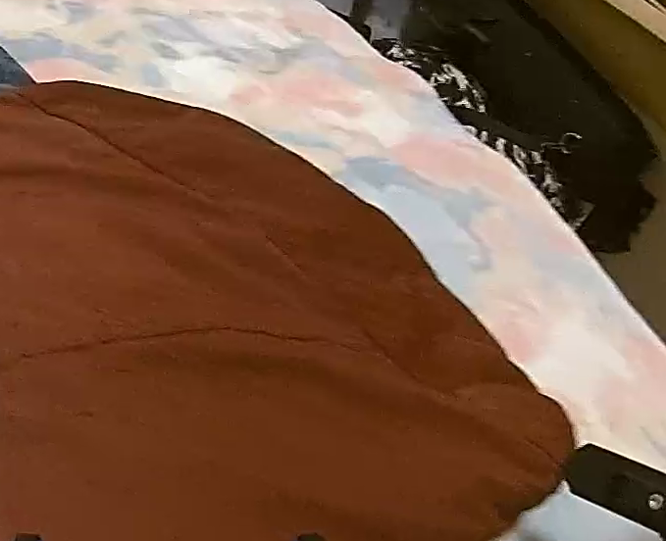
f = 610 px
1. Looking at this photo, would you say the spot at column 339, row 30 is nearer to the camera than the spot at column 471, row 36?
Yes.
2. I'd like to know which is nearer the camera: the spot at column 461, row 51 or the spot at column 147, row 61.
The spot at column 147, row 61.
3. From where this photo was taken, how far away is the spot at column 202, row 66 in mm?
Approx. 592 mm.
4. distance camera the spot at column 534, row 26
I need it in mm.
Approx. 1052 mm.
5. From the spot at column 480, row 5, how far is the spot at column 471, row 36 in mm?
Approx. 70 mm.
6. does the spot at column 480, row 5 sit further than 1400 mm away from the lens
No.
7. I'd like to know the distance between the spot at column 534, row 26 and the spot at column 147, row 61. I need it in mm.
Approx. 796 mm.
